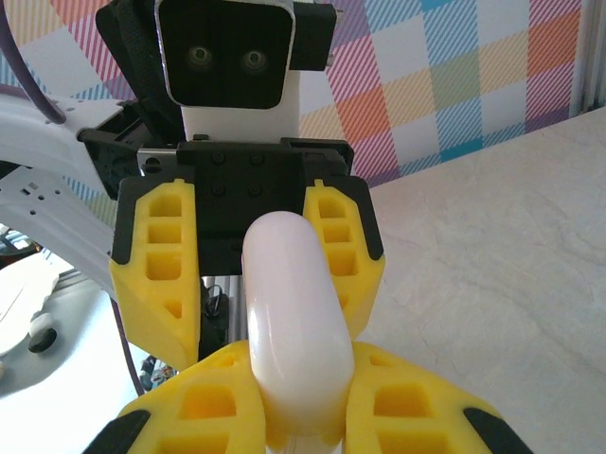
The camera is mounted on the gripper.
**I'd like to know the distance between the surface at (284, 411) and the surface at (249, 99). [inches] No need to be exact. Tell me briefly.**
Best guess: 4 in.

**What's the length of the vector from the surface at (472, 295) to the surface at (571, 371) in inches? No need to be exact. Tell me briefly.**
I'd say 5 in.

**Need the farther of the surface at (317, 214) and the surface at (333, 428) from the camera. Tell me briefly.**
I think the surface at (317, 214).

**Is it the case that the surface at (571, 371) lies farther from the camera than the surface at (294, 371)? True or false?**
True

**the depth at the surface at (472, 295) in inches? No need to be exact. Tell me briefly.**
It's roughly 18 in from the lens.

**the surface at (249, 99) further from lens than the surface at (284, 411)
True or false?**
True

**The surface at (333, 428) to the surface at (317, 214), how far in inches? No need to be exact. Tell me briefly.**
Roughly 3 in in a straight line.

